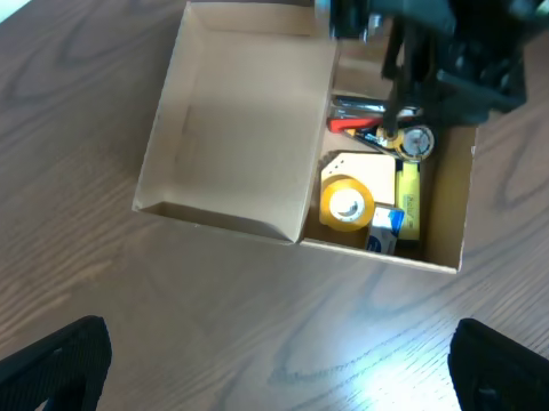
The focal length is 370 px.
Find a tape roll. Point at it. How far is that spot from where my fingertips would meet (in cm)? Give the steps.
Where the fingertips would meet: pixel (272, 336), depth ≈ 9.5 cm
Tape roll: pixel (348, 203), depth ≈ 39.5 cm
Ahead = object depth − fingertip depth = 39.5 − 9.5 = 30.0 cm
Right of the fingertips ≈ 7.8 cm
Down from the fingertips ≈ -3.6 cm
Total distance = √(ahead² + right² + down²) = √(30.0² + 7.8² + (-3.6)²) = 31.2 cm
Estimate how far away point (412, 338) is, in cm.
39.4
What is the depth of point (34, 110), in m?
0.464
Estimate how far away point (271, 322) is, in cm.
40.6
